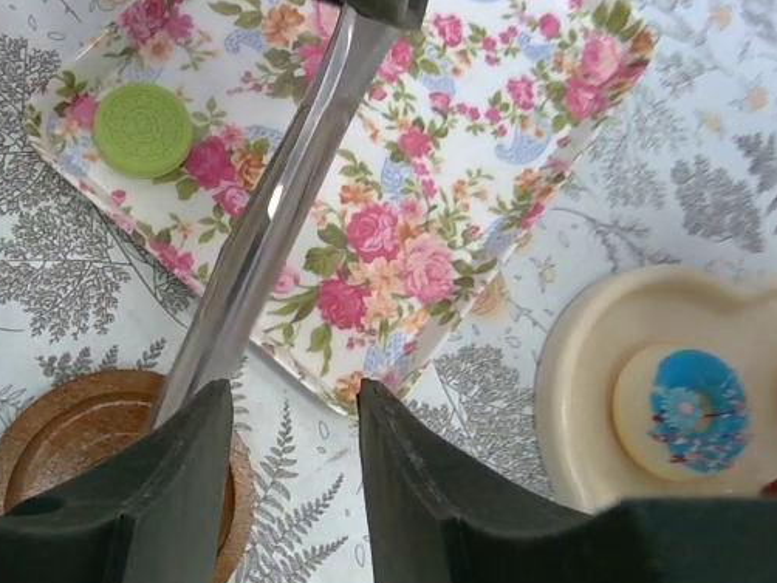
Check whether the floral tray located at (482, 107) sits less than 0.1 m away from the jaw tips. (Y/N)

N

